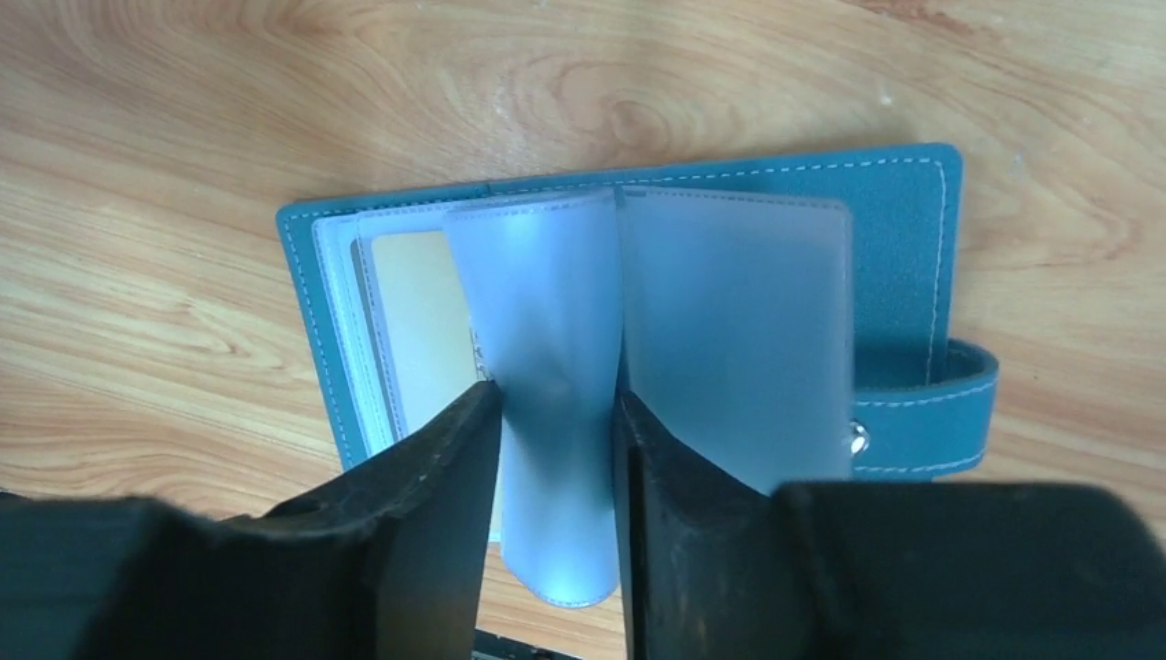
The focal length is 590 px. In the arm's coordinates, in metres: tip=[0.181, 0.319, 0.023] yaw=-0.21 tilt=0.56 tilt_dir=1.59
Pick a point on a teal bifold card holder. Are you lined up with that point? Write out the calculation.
Teal bifold card holder: at (726, 285)
Spot straight below the gripper: (553, 398)
Offset right in the image ≈ 0.039 m
Offset up in the image ≈ 0.034 m
Image right, in the arm's axes = (cos(yaw), sin(yaw)) = (cos(-0.21), sin(-0.21)) = (0.978, -0.208)
Image up, in the arm's axes = (-sin(yaw), cos(yaw)) = (0.208, 0.978)
Move = offset right × image right + offset up × image up = 0.039 × (0.978, -0.208) + 0.034 × (0.208, 0.978) = (0.045, 0.025) m
New position = tip + move = (0.181, 0.319) + (0.045, 0.025) = (0.226, 0.344) m
Distance to move = √(0.045² + 0.025²) = 0.051 m
Lined up (within 0.02 m)? 0.051 ≥ 0.02, so no
